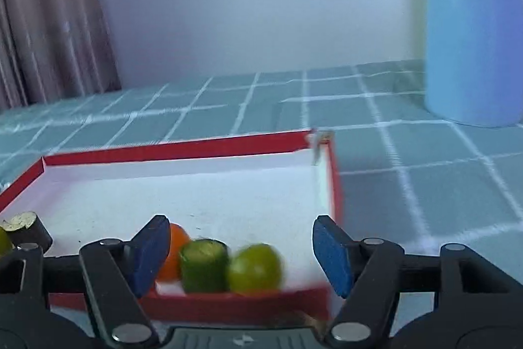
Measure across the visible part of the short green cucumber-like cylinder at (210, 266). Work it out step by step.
Physical span ~ 3.0 cm
Edges: (179, 266), (228, 266)
Span in the image = 228 - 179 = 49 px
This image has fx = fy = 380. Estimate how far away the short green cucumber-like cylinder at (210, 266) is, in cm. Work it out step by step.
Depth = focal length * physical span / span in the image = 380 * 3.0 / 49 = 23.3 cm
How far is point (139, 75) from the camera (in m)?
1.444
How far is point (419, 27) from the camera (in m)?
0.955
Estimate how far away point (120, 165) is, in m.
0.385
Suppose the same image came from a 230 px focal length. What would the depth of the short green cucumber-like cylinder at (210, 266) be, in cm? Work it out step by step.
Depth = focal length * physical span / span in the image = 230 * 3.0 / 49 = 14.1 cm
